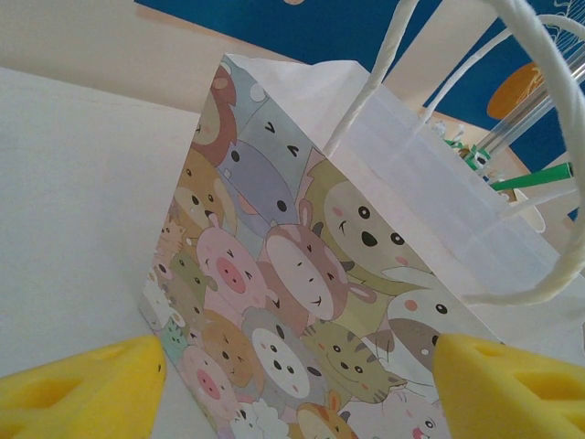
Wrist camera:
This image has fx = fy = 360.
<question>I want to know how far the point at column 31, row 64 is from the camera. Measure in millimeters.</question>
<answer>About 466 mm</answer>
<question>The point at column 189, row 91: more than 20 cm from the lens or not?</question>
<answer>Yes</answer>
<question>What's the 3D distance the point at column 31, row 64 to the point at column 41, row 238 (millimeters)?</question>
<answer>About 274 mm</answer>
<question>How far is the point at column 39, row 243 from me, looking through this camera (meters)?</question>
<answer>About 0.336 m</answer>
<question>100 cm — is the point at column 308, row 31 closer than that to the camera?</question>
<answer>Yes</answer>
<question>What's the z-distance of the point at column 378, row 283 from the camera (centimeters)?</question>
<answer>About 15.3 cm</answer>
